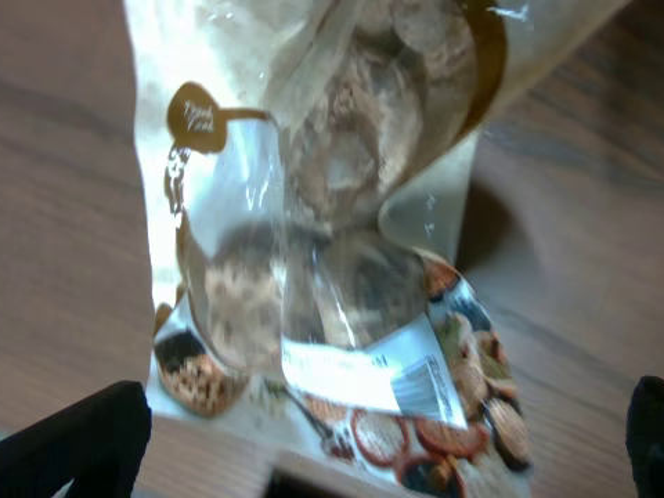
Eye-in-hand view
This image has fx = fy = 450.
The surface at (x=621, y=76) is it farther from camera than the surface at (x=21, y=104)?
No.
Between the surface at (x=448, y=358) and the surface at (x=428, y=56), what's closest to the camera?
The surface at (x=428, y=56).
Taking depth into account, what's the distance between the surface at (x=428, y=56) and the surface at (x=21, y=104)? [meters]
About 0.15 m.
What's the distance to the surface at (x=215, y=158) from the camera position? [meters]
About 0.16 m.
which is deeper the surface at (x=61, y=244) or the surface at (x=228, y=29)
The surface at (x=61, y=244).
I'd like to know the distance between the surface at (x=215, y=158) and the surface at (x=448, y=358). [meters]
About 0.10 m.
